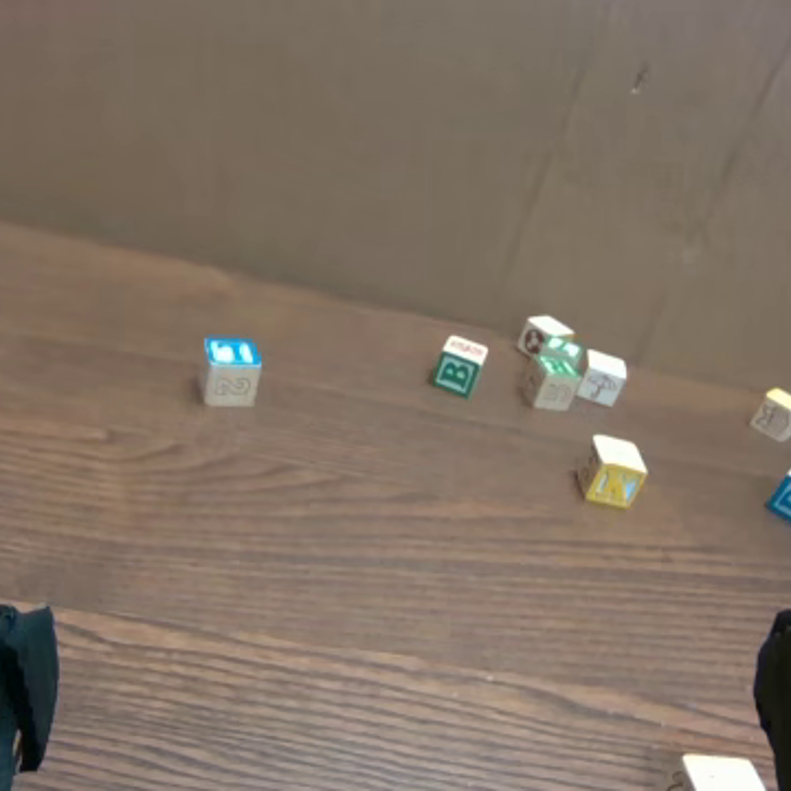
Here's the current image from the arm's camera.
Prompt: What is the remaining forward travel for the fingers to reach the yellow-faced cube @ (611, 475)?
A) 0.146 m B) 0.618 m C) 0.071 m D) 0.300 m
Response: D

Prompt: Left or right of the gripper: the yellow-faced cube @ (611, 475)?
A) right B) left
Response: A

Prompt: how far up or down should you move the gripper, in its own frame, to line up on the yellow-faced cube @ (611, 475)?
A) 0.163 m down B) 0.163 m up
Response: A

